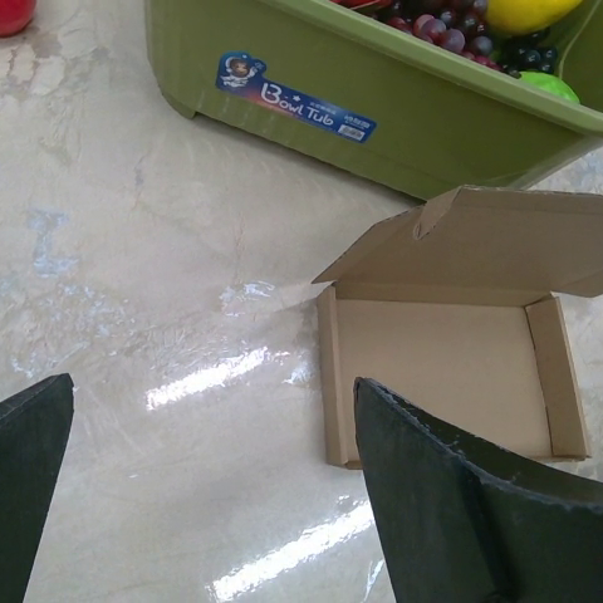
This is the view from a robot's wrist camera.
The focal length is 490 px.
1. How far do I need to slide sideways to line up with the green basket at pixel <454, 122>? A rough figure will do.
Approximately 0.15 metres to the right.
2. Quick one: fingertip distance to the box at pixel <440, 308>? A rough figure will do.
Distance is 0.33 metres.
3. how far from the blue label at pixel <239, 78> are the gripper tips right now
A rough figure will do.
0.27 metres away.
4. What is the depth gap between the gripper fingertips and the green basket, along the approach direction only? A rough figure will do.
Around 0.22 metres to go.
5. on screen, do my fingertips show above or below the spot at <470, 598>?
In the photo, the fingertips are above the spot at <470, 598>.
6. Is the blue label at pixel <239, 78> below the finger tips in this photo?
No.
